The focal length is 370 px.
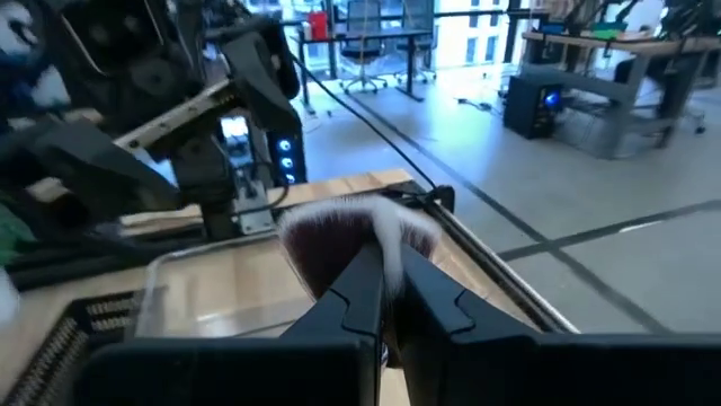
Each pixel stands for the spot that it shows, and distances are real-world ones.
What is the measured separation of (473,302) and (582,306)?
1.829 meters

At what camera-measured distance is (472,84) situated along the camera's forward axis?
16.277 ft

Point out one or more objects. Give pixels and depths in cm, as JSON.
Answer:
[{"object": "brush", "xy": [344, 231], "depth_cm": 11.3}]

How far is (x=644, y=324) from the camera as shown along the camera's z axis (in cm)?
147.1

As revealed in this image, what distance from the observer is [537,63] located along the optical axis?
11.737ft

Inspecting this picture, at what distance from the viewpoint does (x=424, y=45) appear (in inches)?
201.76

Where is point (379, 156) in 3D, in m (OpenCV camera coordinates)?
(0.170, -0.367, 3.045)

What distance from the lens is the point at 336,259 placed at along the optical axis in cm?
11.6

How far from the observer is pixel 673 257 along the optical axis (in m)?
1.829

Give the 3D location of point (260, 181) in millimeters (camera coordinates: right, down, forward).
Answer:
(-193, -39, 724)

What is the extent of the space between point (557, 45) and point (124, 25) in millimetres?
4039

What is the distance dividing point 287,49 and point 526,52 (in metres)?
4.023

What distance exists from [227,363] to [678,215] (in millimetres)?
2866

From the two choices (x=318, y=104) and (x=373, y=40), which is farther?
(x=373, y=40)

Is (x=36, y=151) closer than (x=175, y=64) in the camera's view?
Yes

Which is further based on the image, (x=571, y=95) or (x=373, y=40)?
(x=373, y=40)

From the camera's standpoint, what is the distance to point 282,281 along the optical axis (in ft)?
1.770

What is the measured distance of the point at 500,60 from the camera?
498.1 cm
